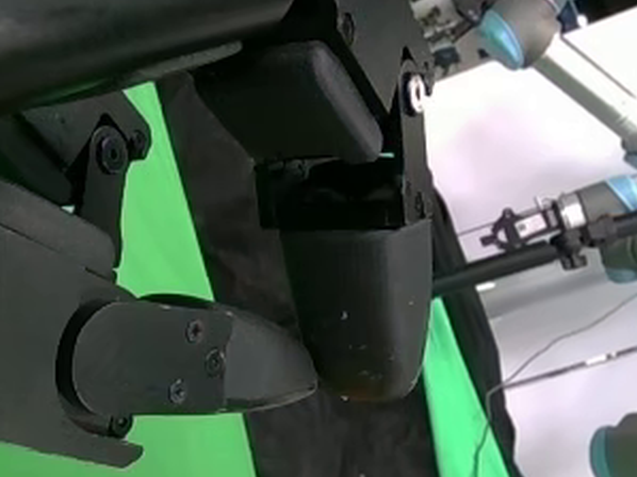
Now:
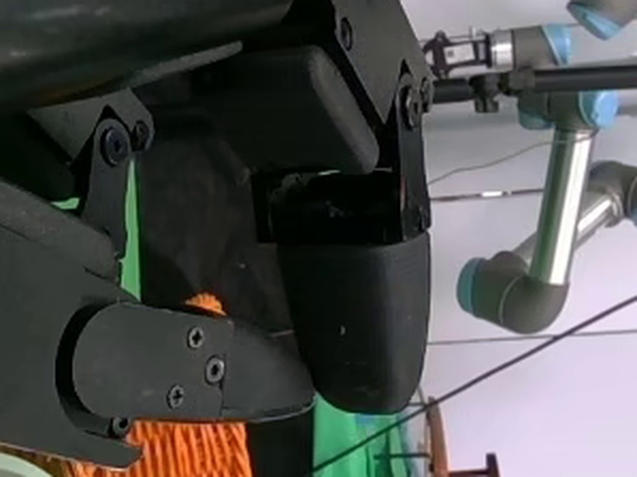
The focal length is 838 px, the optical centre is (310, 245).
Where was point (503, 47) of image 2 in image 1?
[573, 209]
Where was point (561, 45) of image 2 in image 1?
[629, 194]
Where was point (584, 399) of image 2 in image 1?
out of view
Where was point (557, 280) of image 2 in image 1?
out of view
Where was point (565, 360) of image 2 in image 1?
out of view
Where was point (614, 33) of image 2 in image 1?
out of view
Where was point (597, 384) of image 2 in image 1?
out of view
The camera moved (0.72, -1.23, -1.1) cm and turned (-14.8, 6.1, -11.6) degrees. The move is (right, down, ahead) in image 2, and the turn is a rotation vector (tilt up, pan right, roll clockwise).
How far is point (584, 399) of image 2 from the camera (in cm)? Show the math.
Match in image 1: out of view, so can't triangulate
Estimated depth: about 215.5 cm
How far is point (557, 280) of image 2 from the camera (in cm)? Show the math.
Match in image 1: out of view, so can't triangulate
Estimated depth: about 150.8 cm
